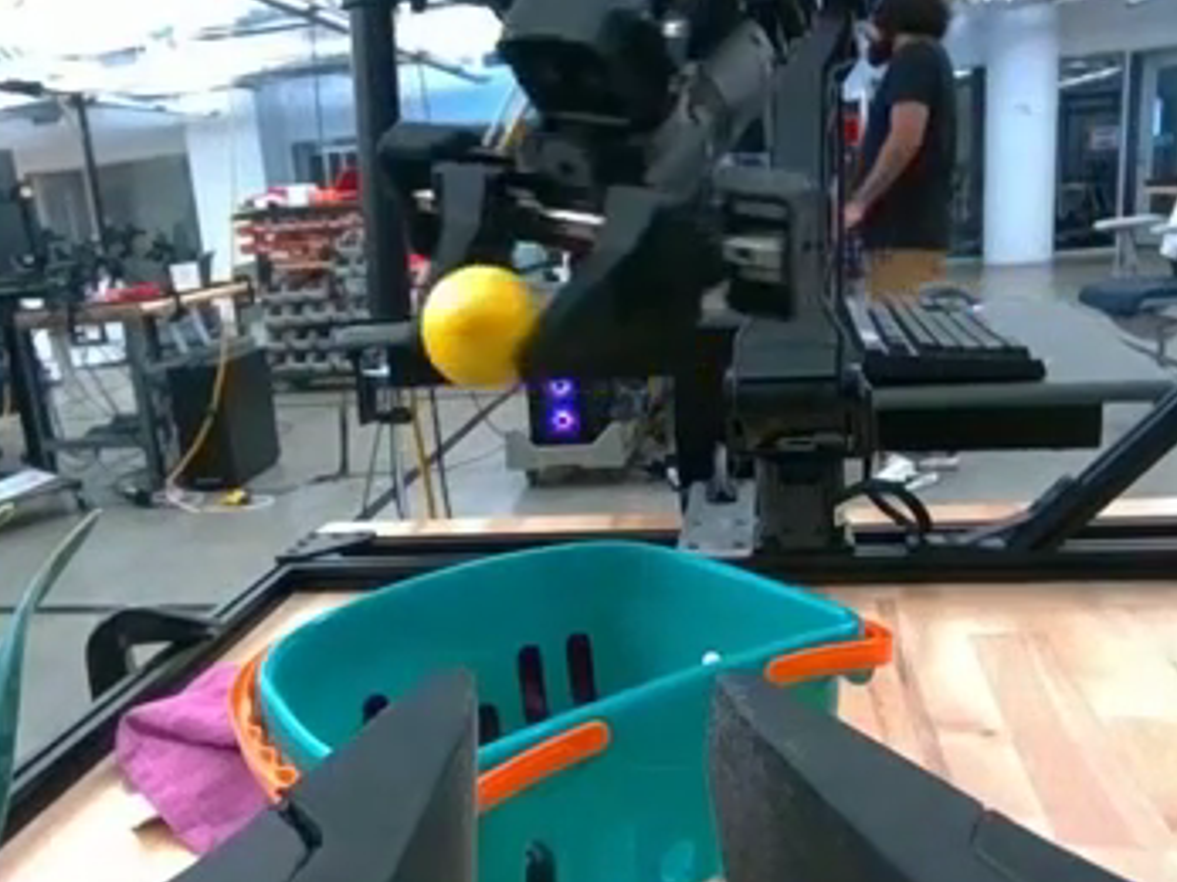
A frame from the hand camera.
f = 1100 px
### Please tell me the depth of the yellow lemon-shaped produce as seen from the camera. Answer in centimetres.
Close to 36.1 cm.

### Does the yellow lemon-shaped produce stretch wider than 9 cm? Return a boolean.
false

